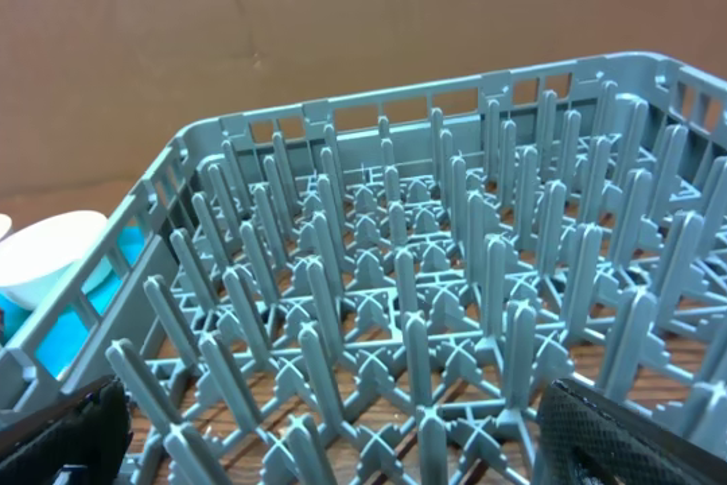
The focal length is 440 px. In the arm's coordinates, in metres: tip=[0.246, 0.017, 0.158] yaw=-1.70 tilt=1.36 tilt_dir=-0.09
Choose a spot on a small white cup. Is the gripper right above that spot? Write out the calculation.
Small white cup: at (22, 268)
Spot straight below the gripper: below the image
Error right in the image ≈ -0.312 m
Error up in the image ≈ 0.244 m
Image right, in the arm's axes = (cos(yaw), sin(yaw)) = (cos(-1.70), sin(-1.70)) = (-0.129, -0.992)
Image up, in the arm's axes = (-sin(yaw), cos(yaw)) = (0.992, -0.129)
Move = error right * image right + error up * image up = -0.312 * (-0.129, -0.992) + 0.244 * (0.992, -0.129) = (0.282, 0.278) m
New position = tip + move = (0.246, 0.017) + (0.282, 0.278) = (0.528, 0.295) m
Length of the move = sqrt(0.282^2 + 0.278^2) = 0.396 m
Lined up (within 0.02 m)? 0.396 >= 0.02, so no
